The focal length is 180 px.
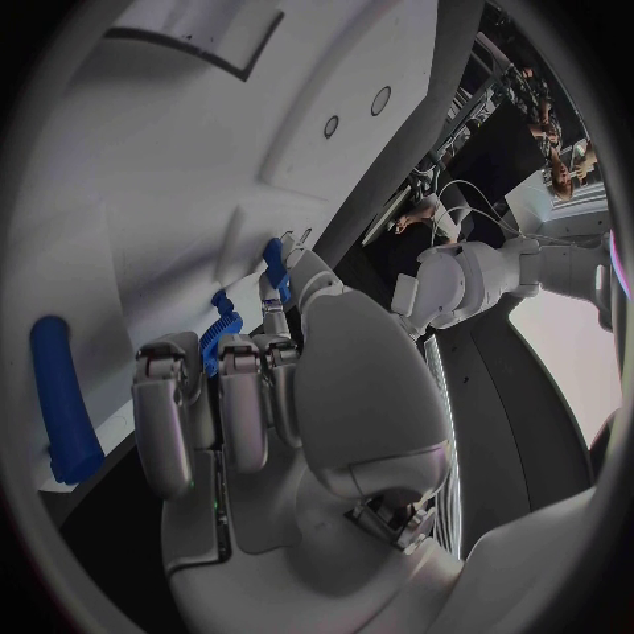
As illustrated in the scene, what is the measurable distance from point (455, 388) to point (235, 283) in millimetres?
2452

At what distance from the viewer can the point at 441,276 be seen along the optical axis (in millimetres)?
211

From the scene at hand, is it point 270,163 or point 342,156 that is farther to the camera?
point 342,156

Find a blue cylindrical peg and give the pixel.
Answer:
[60, 416]

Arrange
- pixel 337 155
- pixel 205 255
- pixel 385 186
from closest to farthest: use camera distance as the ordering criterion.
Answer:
1. pixel 205 255
2. pixel 337 155
3. pixel 385 186

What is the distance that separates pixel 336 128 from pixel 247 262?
9.5 centimetres

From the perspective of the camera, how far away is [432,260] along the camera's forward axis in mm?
222

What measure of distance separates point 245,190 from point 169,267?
1.96 inches

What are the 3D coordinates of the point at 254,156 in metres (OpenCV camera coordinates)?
(-0.028, -0.062, 0.069)

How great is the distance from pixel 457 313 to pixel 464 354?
8.039 feet

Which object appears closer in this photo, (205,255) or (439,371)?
(205,255)

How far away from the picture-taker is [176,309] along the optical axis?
9.5 centimetres

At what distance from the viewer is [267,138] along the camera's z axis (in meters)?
0.07

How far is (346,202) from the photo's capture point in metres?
0.24

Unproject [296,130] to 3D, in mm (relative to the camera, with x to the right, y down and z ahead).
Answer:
(-8, -73, 68)

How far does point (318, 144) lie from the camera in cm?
8.6

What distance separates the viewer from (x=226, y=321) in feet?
0.55

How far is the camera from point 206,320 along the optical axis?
0.470 ft
